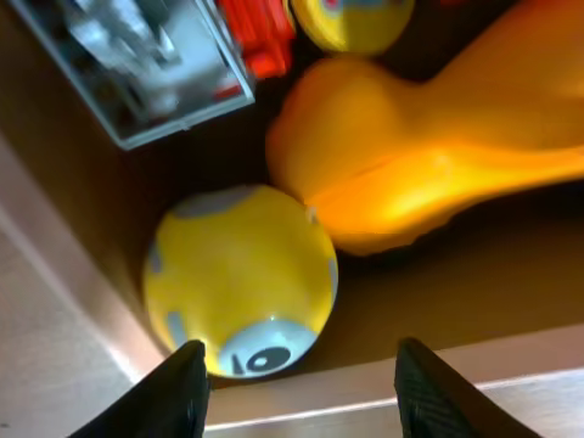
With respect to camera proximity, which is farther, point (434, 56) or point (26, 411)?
point (26, 411)

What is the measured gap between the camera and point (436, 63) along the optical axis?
0.499 feet

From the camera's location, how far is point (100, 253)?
4.31 inches

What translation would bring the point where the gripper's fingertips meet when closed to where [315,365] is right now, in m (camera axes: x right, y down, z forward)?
(0.005, 0.013, 0.032)

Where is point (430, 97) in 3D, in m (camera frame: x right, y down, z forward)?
(0.043, -0.037, 0.120)

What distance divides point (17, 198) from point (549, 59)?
0.450 feet

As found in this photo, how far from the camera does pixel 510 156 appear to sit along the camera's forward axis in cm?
10.2

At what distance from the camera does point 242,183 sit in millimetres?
188

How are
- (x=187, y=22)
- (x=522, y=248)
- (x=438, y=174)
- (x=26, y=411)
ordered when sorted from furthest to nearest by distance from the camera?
(x=26, y=411) > (x=522, y=248) > (x=438, y=174) > (x=187, y=22)

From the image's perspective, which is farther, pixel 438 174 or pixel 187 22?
pixel 438 174

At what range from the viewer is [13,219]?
0.091 metres

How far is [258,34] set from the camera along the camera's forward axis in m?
0.112

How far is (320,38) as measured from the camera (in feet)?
0.413

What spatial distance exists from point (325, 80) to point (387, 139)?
0.029 m

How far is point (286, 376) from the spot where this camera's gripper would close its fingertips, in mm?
36

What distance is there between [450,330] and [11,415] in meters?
0.356

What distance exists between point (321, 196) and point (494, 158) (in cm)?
5.0

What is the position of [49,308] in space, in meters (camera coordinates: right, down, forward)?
(-0.152, 0.056, 0.251)

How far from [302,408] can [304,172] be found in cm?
7.2

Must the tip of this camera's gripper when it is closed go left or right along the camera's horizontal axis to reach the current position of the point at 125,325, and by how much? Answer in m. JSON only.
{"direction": "left", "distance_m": 0.049}

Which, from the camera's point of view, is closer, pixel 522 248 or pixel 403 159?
pixel 403 159

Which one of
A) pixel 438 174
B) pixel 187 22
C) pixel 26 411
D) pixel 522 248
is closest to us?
pixel 187 22

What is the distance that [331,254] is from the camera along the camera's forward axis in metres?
0.124

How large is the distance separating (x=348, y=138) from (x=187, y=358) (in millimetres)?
75

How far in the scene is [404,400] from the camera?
8.8 centimetres

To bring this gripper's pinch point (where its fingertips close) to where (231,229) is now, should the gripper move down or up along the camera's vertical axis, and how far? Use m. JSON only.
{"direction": "up", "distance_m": 0.031}

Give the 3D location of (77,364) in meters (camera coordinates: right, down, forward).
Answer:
(-0.149, 0.101, 0.277)
